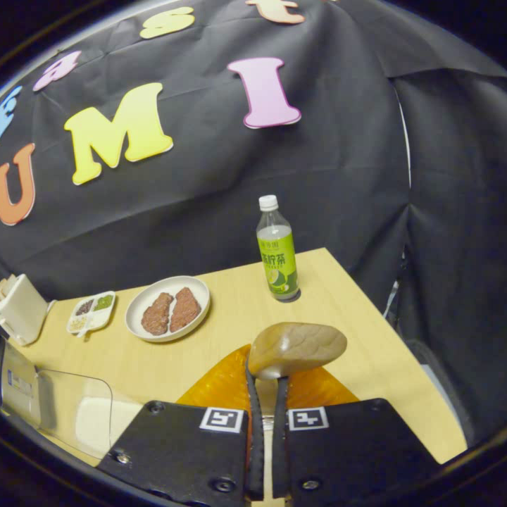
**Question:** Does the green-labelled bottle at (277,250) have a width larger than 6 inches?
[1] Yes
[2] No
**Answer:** 2

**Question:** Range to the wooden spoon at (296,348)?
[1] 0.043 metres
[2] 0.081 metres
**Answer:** 2

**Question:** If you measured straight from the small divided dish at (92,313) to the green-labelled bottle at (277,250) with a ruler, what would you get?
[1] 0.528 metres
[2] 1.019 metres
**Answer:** 1

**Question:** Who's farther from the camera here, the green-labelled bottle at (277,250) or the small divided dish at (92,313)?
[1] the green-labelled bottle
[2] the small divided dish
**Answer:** 2

